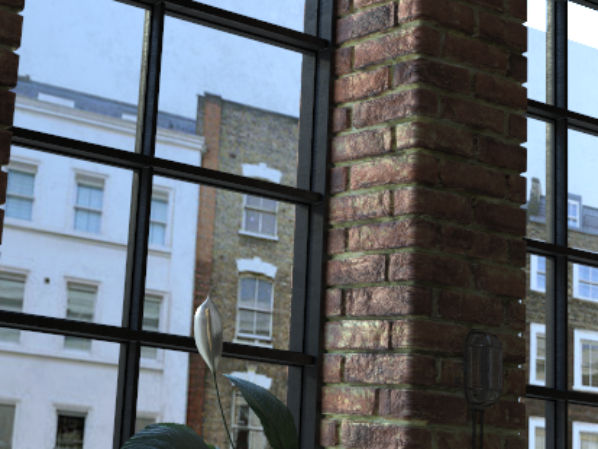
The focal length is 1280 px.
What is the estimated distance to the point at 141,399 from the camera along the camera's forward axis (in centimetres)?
247

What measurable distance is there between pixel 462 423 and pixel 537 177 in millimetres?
892

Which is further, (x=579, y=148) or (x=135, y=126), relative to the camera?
(x=579, y=148)

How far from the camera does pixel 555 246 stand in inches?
128

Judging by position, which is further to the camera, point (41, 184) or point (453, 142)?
point (453, 142)

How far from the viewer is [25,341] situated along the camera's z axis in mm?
2317

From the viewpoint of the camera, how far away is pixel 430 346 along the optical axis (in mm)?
2578

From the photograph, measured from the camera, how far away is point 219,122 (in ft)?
8.76

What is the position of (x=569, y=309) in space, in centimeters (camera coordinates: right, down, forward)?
(64, 20, 332)

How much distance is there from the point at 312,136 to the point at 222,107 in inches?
9.6

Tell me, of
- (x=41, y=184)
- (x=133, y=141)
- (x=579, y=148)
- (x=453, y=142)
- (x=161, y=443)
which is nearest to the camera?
(x=161, y=443)

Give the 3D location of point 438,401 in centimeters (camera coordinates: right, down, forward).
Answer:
(26, 34, 257)

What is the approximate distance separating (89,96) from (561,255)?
4.45 feet

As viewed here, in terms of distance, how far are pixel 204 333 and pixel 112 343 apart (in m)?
0.23

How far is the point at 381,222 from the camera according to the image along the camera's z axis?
8.78 ft

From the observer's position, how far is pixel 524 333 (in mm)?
3207

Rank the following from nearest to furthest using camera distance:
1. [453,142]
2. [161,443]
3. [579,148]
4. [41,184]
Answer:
1. [161,443]
2. [41,184]
3. [453,142]
4. [579,148]

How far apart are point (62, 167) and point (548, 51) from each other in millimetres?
1472

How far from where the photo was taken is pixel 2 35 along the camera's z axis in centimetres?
201

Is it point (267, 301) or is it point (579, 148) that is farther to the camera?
point (579, 148)

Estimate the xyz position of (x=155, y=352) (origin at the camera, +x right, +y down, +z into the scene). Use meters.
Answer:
(-0.28, 0.25, 2.51)

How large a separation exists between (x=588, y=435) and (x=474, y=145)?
939mm

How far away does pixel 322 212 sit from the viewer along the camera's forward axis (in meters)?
2.77
